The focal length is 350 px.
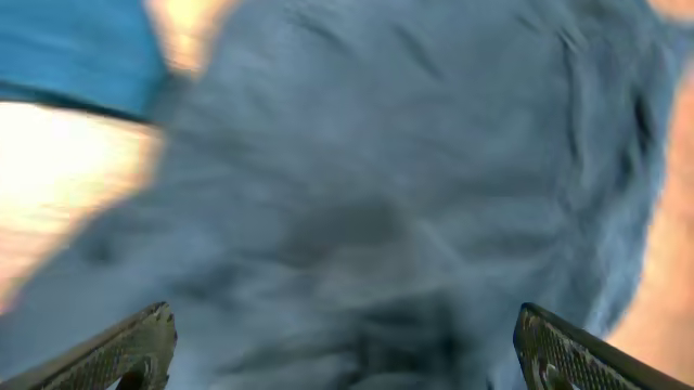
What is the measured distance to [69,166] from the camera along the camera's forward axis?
0.181 m

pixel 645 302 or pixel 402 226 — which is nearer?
pixel 402 226

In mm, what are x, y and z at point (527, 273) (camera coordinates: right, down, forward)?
(168, 72, 327)

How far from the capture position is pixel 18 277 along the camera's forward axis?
0.178 meters

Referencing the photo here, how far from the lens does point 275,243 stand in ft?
0.752

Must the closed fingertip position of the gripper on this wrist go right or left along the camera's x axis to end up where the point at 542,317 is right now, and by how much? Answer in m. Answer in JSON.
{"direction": "right", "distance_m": 0.047}

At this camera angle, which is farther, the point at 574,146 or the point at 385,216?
the point at 574,146

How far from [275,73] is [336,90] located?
41mm

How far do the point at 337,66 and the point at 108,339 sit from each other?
20.3cm

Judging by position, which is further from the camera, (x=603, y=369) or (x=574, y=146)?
(x=574, y=146)

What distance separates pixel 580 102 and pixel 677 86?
16.5 cm

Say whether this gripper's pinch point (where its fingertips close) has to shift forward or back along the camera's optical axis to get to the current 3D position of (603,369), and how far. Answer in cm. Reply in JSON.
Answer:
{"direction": "back", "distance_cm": 3.2}

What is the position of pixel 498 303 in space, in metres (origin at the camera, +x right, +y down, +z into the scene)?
(0.136, 0.098, 0.317)

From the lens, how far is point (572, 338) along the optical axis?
73 millimetres

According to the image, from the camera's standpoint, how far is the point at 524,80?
0.300 metres

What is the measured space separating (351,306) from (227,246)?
10.0 centimetres

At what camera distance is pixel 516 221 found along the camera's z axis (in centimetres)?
31.5

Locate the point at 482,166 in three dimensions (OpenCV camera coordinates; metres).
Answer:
(0.112, -0.025, 0.292)

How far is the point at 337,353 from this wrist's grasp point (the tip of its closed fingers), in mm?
181

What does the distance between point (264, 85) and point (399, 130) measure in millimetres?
100

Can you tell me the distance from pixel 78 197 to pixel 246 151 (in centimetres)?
9.1

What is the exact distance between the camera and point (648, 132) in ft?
1.245

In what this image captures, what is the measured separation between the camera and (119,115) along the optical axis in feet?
0.613

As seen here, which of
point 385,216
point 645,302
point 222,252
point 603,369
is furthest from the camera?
point 645,302

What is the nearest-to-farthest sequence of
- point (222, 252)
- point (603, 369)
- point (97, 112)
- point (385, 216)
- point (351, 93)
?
point (603, 369)
point (97, 112)
point (222, 252)
point (351, 93)
point (385, 216)

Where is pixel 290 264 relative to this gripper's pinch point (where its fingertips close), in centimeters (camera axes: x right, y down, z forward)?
(-3.8, 1.2, 14.0)

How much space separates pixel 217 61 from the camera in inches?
8.01
